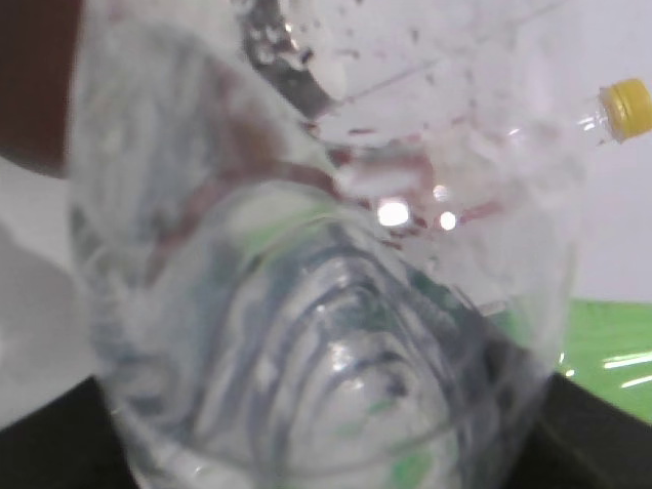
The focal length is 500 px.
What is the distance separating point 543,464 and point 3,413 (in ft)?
0.534

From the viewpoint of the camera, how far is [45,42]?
0.503ft

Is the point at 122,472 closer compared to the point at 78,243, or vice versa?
the point at 122,472

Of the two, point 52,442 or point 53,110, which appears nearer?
point 52,442

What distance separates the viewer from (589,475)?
5.6 cm

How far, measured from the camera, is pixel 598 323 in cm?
17.4

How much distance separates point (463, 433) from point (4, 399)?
0.144 m

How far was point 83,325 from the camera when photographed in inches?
7.66

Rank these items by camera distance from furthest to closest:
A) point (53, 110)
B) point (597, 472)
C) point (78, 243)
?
point (78, 243), point (53, 110), point (597, 472)

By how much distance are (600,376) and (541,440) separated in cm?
12.1

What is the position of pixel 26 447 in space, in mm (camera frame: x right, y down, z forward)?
(-38, 25, 65)

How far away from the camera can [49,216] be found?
0.645 feet

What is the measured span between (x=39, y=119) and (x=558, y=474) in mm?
178

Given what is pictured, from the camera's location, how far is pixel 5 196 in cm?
18.3

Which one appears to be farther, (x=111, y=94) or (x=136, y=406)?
(x=111, y=94)

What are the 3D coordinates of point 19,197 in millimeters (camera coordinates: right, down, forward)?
(-113, -18, 188)

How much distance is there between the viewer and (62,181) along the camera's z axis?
0.675 feet

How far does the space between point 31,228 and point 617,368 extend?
0.213 metres

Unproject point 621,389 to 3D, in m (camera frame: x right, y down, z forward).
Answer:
(0.098, 0.048, 0.170)

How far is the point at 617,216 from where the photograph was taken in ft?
1.052

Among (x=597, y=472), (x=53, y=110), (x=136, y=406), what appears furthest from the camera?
(x=53, y=110)

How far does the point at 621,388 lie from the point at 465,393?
0.336ft

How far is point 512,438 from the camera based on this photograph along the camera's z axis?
7.8 cm
